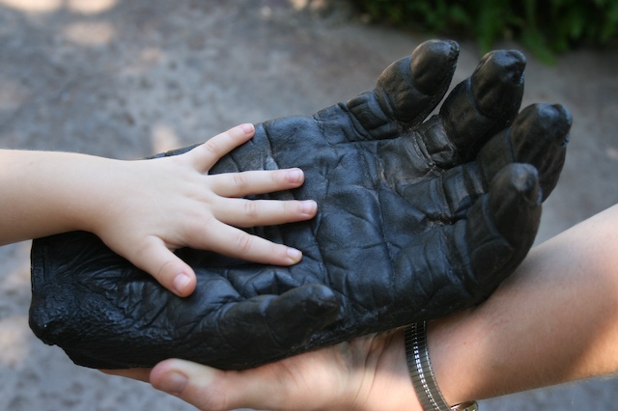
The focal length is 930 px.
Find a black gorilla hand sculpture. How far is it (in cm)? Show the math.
Position in the image: (358, 238)
Opposite edges: (49, 342), (567, 123)
Size in pixels = √((567 - 49)² + (342 - 123)²) = 562 px
Real size ≈ 30.0 cm
Depth = focal length · real size / size in pixels = 930 · 30.0 / 562 = 49.6 cm
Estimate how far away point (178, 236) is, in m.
0.509
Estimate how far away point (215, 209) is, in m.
0.519
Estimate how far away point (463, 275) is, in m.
0.471
